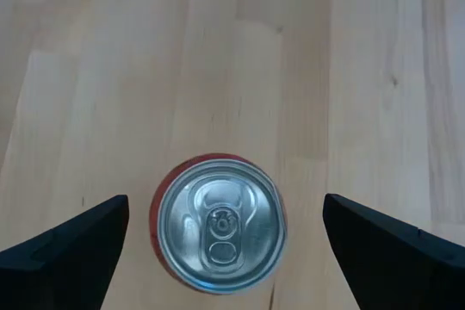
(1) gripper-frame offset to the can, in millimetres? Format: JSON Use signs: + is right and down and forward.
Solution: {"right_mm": 0, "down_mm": 7, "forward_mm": -2}
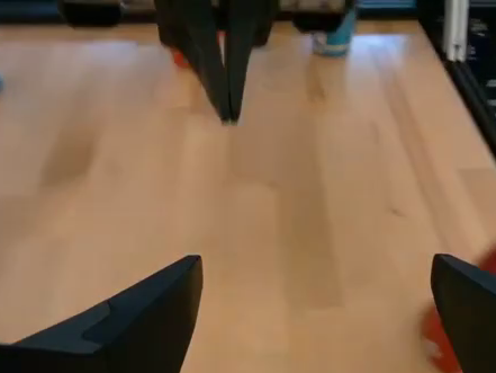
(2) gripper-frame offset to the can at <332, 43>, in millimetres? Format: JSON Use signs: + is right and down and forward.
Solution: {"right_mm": 60, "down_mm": -94, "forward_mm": 418}
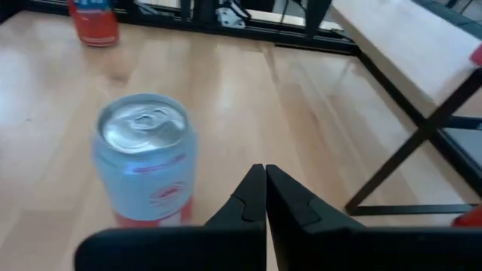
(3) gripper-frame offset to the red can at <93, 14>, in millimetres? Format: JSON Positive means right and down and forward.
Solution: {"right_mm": -237, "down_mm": -97, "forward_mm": 316}
